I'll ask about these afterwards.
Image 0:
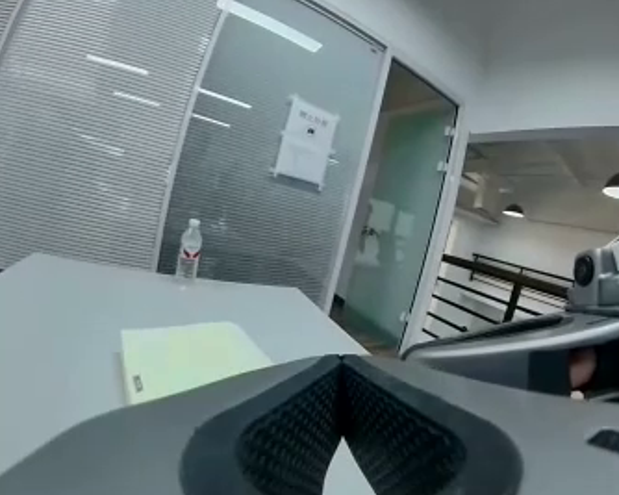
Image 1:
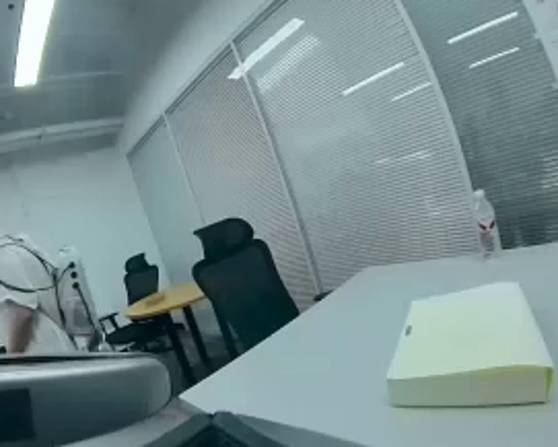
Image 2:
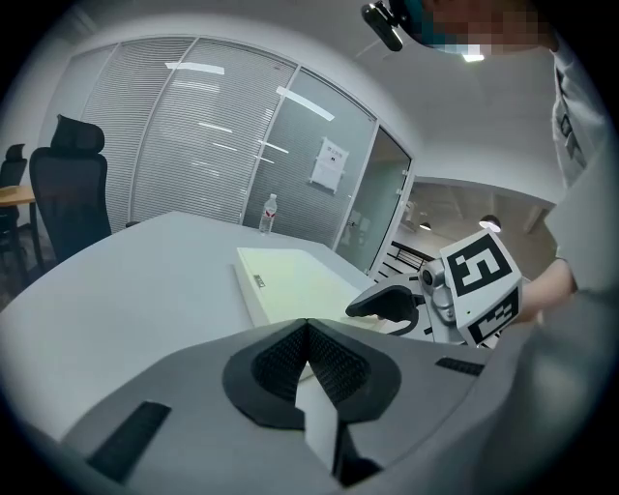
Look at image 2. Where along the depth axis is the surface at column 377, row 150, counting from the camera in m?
1.57 meters
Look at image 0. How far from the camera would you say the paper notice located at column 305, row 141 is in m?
1.55 meters
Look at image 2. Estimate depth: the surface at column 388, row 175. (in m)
1.78 meters
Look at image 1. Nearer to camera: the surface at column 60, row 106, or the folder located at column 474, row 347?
the folder located at column 474, row 347
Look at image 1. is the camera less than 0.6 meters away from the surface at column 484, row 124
no
